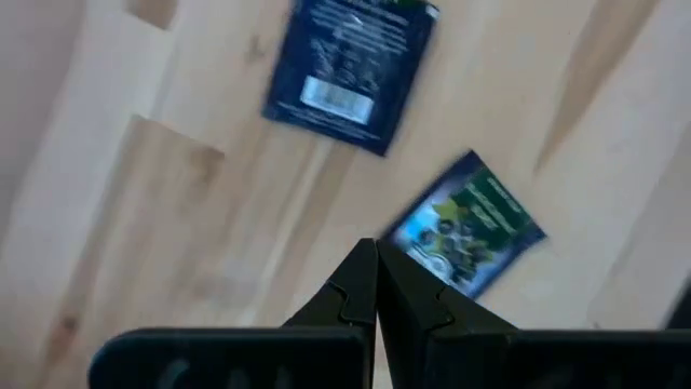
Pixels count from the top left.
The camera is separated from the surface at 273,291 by 176 mm.
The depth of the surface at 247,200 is 169 mm.
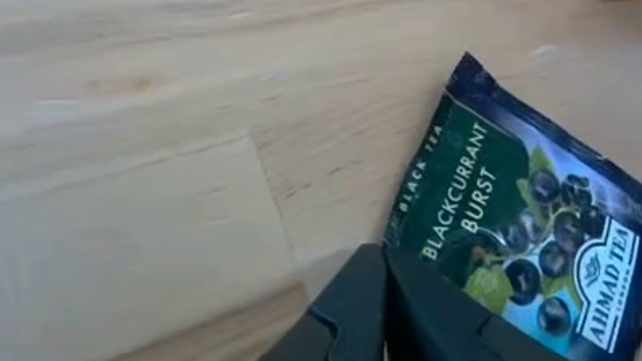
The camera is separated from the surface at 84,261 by 85 mm.
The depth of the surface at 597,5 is 155 mm.
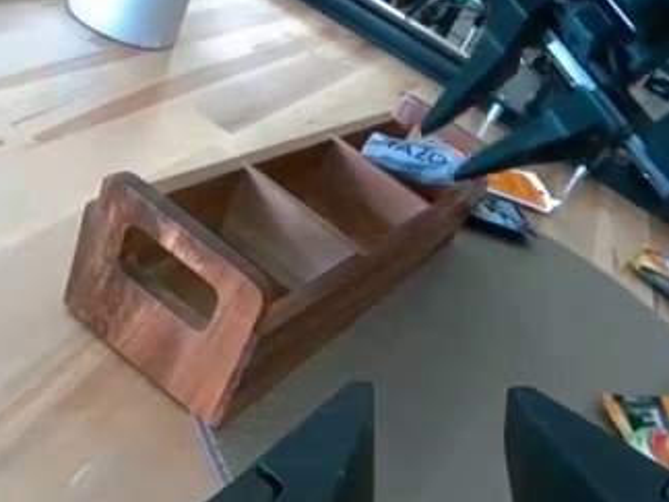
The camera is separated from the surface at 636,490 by 66 mm.
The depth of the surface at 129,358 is 250 mm.
